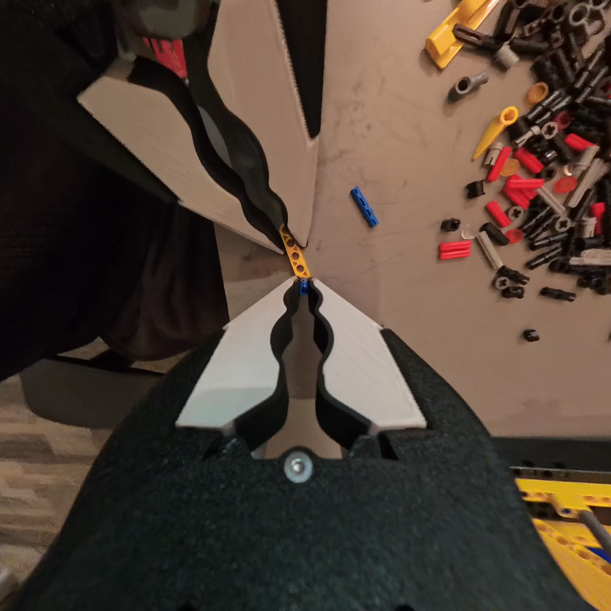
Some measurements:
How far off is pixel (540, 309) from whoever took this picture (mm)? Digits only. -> 154
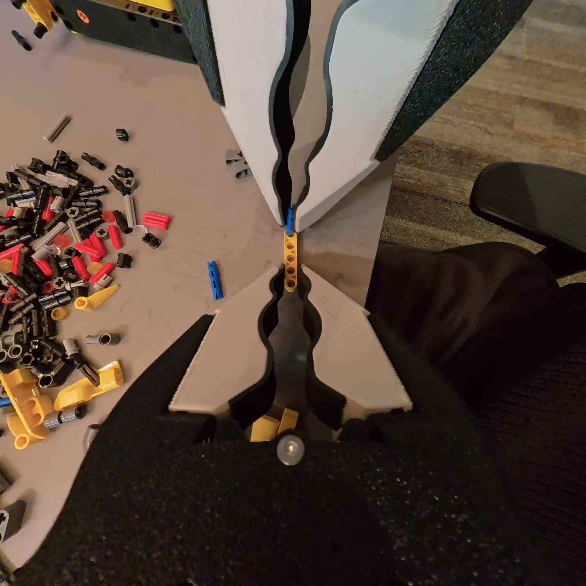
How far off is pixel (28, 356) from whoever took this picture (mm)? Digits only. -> 139
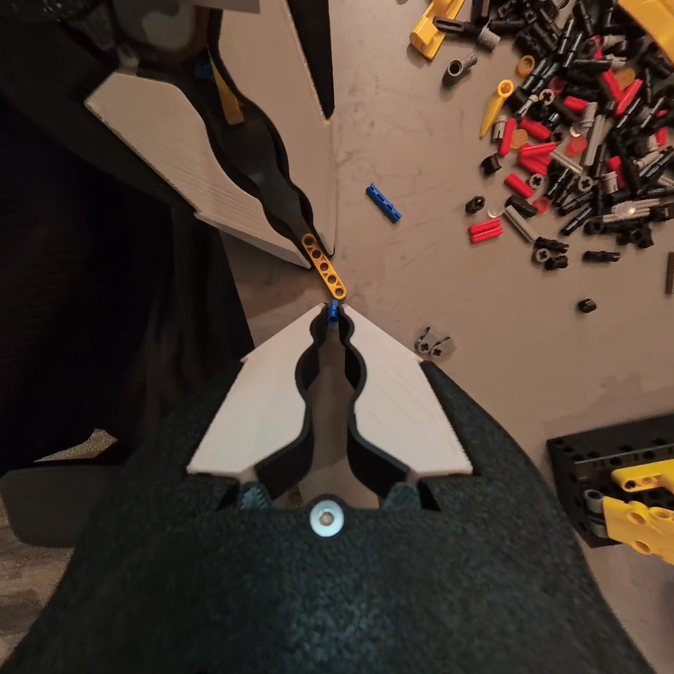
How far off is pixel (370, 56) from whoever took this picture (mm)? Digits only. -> 147
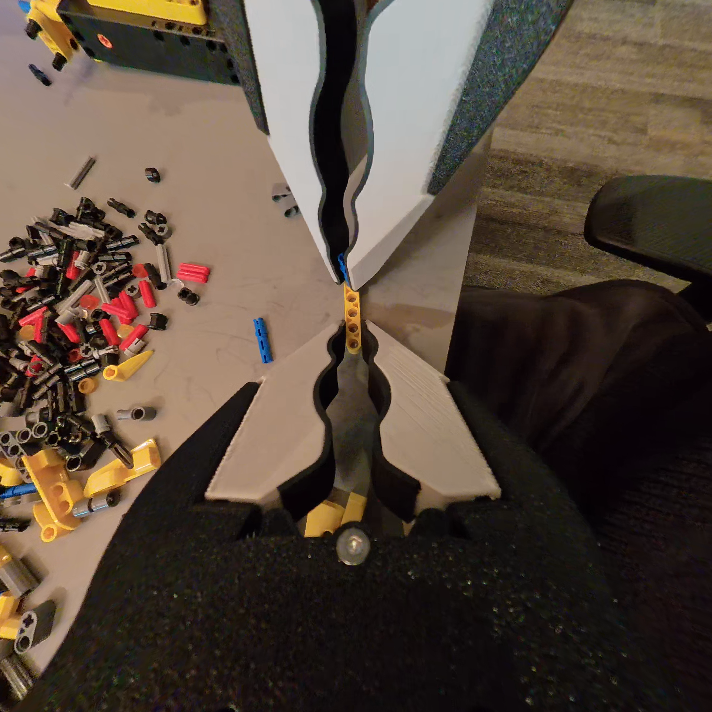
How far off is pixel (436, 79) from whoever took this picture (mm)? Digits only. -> 69
